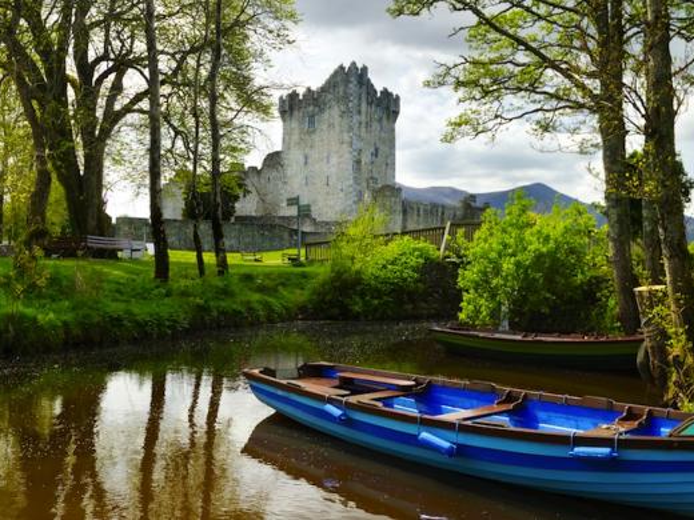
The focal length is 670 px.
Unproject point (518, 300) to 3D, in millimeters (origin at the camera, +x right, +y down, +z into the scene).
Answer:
(4421, 1050, 17011)

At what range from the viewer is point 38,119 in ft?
65.8

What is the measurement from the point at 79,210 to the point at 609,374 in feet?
63.8

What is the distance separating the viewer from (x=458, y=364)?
637 inches

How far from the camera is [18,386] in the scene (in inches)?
514

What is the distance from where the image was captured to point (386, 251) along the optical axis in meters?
26.1

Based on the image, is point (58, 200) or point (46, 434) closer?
point (46, 434)

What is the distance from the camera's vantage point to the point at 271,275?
2647 centimetres

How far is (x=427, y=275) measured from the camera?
88.9ft

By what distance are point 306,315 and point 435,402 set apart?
15.6 meters

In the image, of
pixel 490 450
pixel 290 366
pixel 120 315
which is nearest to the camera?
pixel 490 450

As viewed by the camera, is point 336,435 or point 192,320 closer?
point 336,435

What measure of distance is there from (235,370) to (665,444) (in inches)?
412

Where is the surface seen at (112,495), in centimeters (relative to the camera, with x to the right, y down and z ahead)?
(-250, 253, 747)

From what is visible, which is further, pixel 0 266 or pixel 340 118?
pixel 340 118

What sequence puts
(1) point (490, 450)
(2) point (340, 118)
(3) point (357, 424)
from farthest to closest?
(2) point (340, 118), (3) point (357, 424), (1) point (490, 450)

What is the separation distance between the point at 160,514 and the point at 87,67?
21025 mm

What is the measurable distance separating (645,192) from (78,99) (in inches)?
743

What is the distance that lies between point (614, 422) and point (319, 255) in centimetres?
2700

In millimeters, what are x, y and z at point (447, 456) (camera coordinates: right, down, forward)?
(1144, 2232, 7547)

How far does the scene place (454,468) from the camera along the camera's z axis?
7.74m

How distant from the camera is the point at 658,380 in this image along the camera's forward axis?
989 centimetres

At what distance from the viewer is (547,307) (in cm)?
1695
